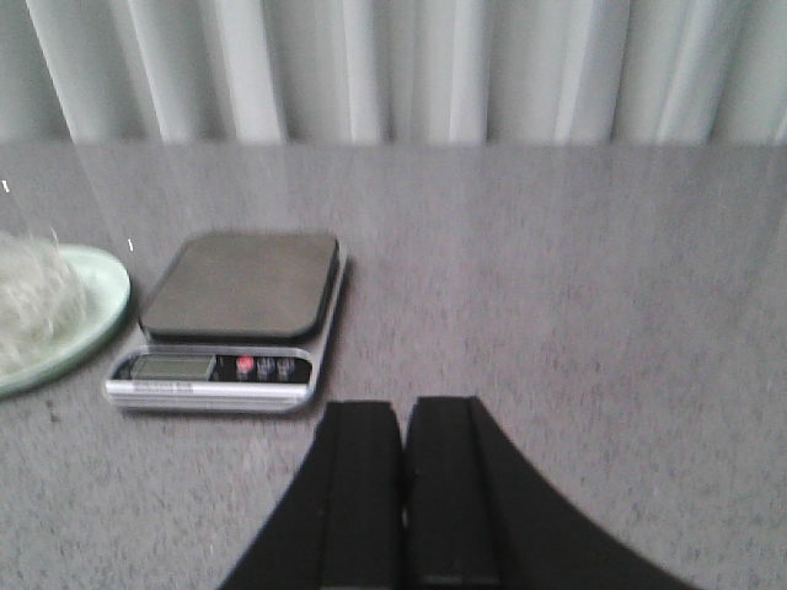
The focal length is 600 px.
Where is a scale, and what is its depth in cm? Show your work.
Location: (236, 320)
Endpoints: (139, 320), (331, 323)
Apparent size = sqrt((331 - 139)**2 + (323 - 320)**2) = 192 px
Real size ~ 14.2 cm
Distance from the camera = focal length * real size / apparent size = 600 * 14.2 / 192 = 44.4 cm
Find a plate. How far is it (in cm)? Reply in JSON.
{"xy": [102, 273], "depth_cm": 54.7}
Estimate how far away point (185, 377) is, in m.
0.423
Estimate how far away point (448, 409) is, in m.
0.107
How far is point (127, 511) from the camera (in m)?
0.365
